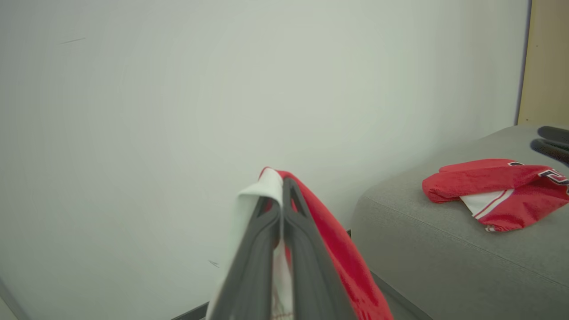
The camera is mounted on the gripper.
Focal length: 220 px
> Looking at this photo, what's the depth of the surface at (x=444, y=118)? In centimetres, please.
110.8
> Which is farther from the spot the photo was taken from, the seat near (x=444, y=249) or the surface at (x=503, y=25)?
surface at (x=503, y=25)
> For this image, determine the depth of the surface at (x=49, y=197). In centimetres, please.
51.4
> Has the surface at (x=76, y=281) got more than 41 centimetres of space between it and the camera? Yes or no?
yes
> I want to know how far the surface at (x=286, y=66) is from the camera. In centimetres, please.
69.3
